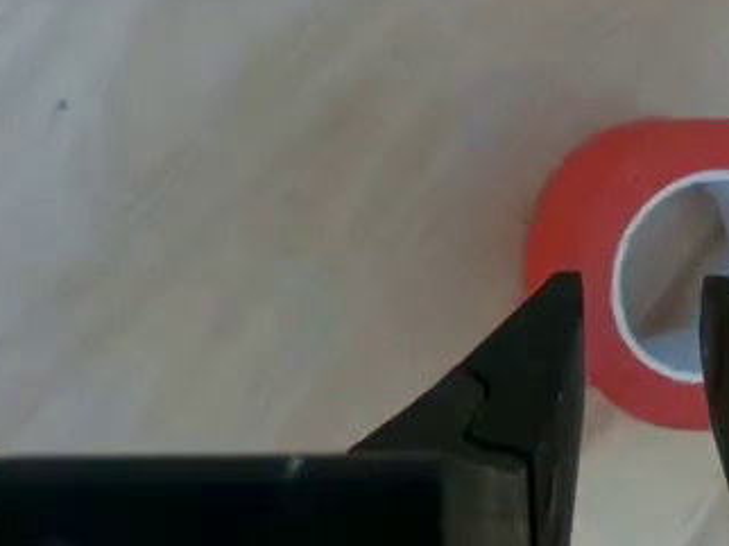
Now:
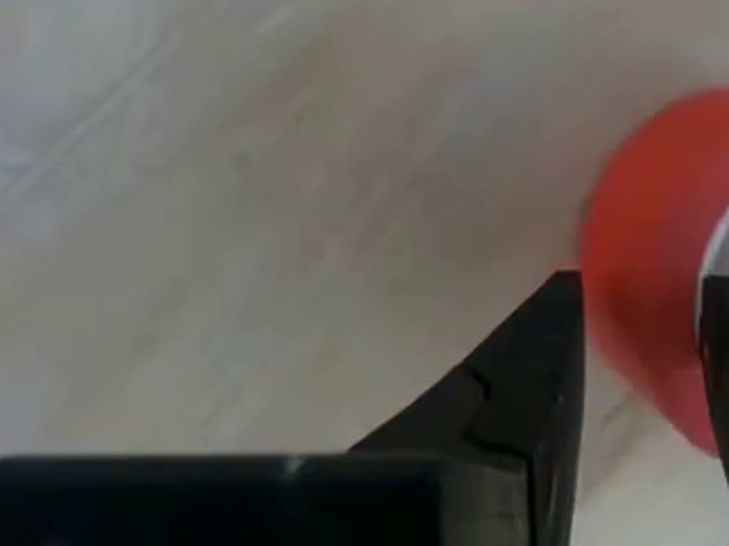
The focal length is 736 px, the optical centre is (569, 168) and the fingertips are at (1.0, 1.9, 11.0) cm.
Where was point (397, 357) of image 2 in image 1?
[395, 350]
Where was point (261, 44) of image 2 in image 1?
[300, 104]
